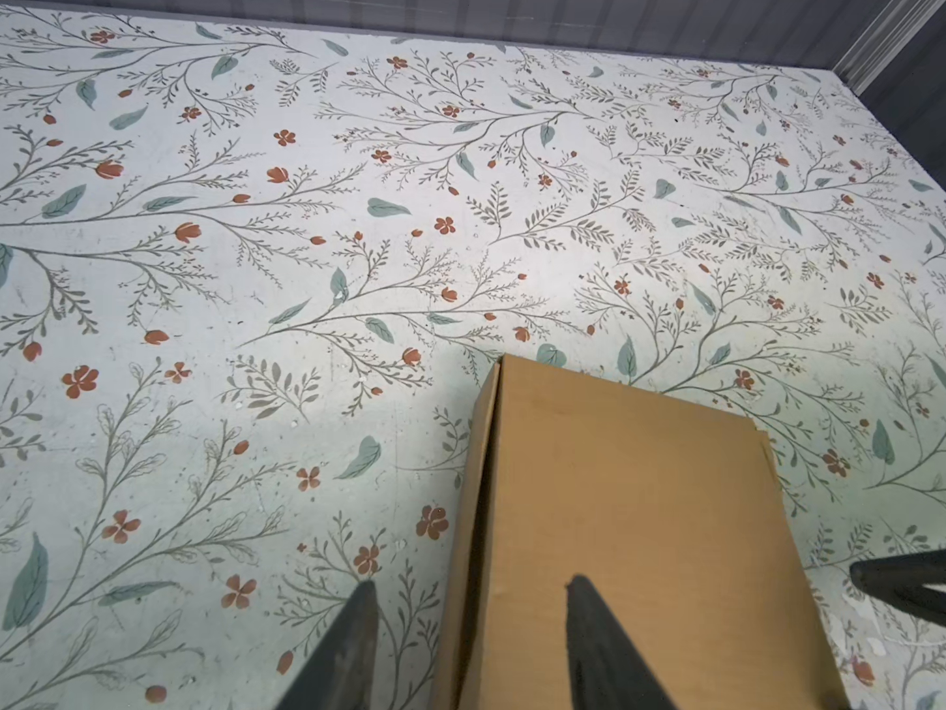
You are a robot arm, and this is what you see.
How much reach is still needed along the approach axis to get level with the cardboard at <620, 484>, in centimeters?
8.7 centimeters.
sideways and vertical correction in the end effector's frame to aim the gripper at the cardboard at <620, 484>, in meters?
Right by 0.068 meters, then down by 0.048 meters.
